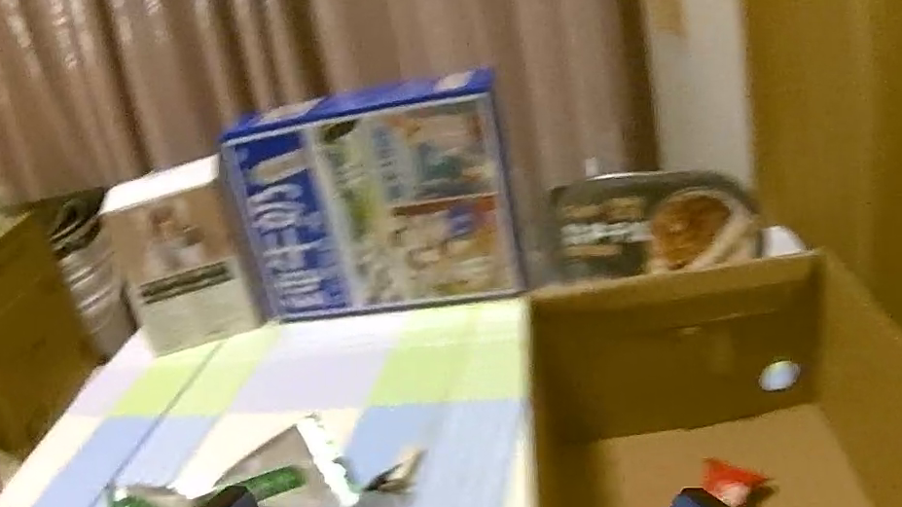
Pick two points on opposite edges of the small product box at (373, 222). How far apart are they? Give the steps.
Actual size ≈ 22.9 cm
Edge pixels: (353, 92), (387, 309)
Size in the image = √((387 − 353)² + (309 − 92)²) = 220 px
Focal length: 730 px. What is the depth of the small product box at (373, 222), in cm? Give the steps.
Distance from the camera = focal length × actual size ÷ size in the image = 730 × 22.9 ÷ 220 = 76.0 cm
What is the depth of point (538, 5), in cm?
143.0
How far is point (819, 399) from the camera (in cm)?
49.7
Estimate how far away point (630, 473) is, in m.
0.49
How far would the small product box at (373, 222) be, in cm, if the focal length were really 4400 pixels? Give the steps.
Distance from the camera = focal length × actual size ÷ size in the image = 4400 × 22.9 ÷ 220 = 458.0 cm
